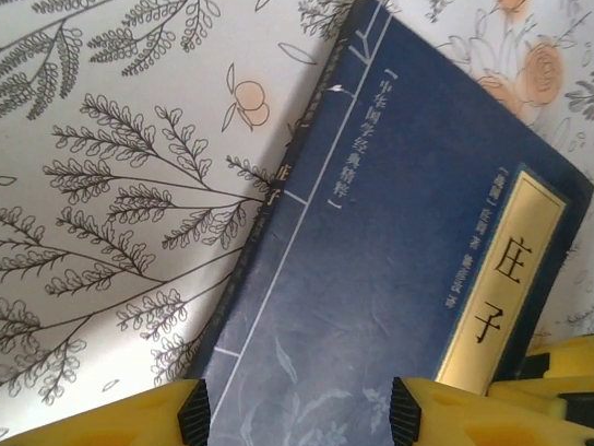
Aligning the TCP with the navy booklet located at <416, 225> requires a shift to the right.
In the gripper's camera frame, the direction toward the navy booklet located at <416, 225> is up.
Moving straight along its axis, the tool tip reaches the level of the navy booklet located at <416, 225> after seven centimetres.
